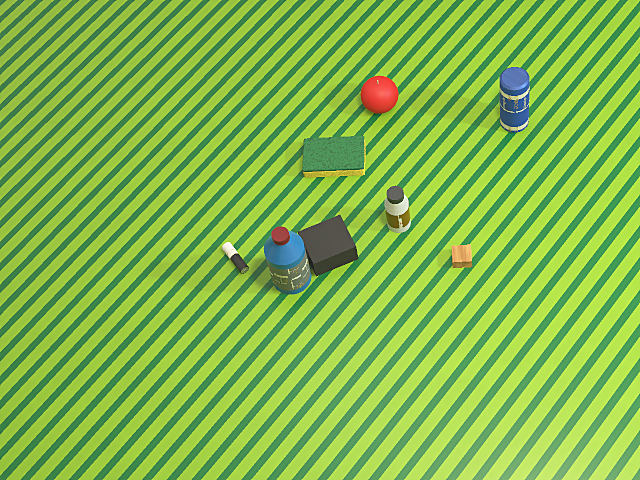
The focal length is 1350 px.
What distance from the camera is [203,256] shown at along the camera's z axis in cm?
242.8

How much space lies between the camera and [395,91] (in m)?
2.513

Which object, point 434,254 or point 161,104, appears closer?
point 434,254

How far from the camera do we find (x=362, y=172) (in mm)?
2470

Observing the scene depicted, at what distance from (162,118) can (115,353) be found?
510 mm

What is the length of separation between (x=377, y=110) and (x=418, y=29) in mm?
233

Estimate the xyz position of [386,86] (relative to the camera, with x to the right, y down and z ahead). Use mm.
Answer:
(124, -285, 2503)

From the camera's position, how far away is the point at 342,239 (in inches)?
92.89

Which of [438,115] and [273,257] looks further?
[438,115]

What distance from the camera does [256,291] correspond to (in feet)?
7.795

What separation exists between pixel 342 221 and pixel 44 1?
2.899 ft

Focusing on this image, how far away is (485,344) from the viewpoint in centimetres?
226.7

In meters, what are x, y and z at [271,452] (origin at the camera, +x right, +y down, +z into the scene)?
(-0.080, 0.349, 2.210)

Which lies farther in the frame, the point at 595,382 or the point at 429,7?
the point at 429,7

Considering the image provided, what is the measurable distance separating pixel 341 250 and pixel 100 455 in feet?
1.765

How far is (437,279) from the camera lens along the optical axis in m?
2.345

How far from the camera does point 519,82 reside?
238.2 cm
